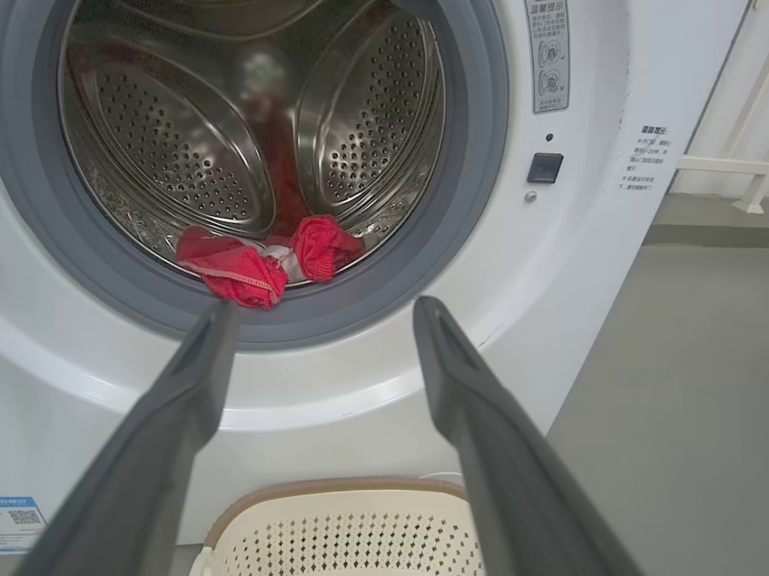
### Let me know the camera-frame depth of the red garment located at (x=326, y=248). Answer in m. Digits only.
0.418

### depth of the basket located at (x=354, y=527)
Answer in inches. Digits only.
19.1

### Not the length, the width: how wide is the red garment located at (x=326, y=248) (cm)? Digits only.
5.8

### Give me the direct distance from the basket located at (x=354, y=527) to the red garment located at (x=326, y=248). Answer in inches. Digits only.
12.4

